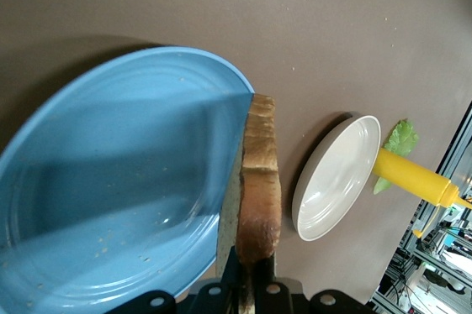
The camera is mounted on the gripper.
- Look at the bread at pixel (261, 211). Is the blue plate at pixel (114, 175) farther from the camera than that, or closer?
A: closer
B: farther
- B
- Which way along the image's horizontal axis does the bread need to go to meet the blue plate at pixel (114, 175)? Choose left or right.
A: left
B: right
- A
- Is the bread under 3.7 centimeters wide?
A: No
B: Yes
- B
